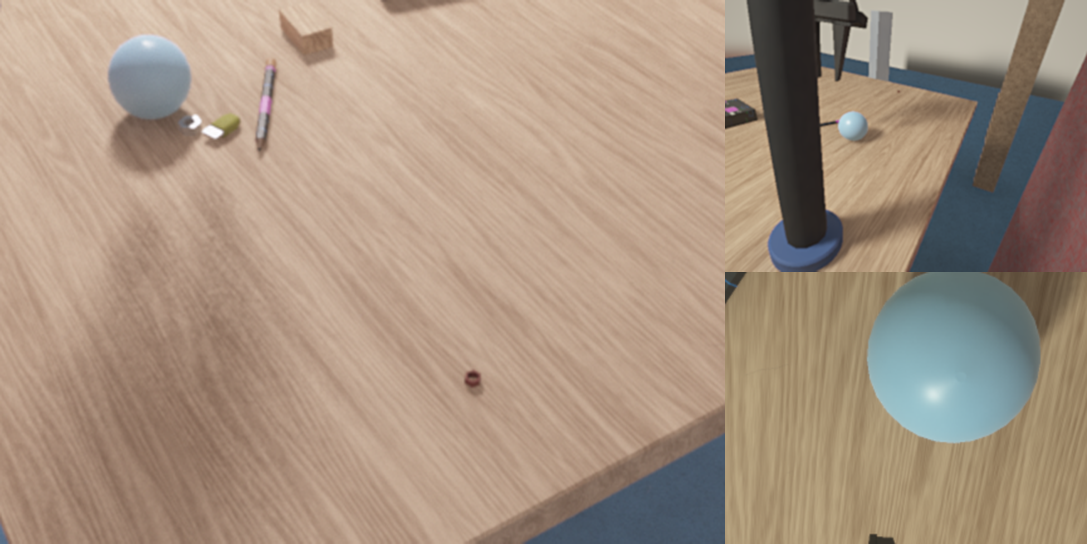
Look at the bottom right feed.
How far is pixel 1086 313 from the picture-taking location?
238 millimetres

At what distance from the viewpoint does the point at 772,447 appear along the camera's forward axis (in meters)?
0.257

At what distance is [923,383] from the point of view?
0.595 ft

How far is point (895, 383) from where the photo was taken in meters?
0.187

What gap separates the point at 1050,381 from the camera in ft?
0.810

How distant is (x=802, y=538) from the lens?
27.1 cm

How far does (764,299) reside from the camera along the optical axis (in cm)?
23.7

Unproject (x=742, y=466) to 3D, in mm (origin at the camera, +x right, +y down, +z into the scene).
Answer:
(-80, 29, 260)

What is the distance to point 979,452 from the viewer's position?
0.257 m

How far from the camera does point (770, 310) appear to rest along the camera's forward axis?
0.238 meters
